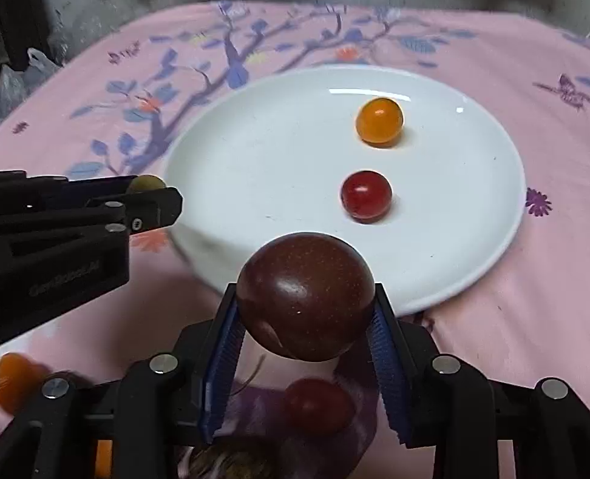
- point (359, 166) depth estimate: 27.7 cm
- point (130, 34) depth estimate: 53.9 cm
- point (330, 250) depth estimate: 10.7 cm
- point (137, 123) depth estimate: 36.8 cm
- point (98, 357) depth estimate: 20.3 cm
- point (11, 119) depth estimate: 42.6 cm
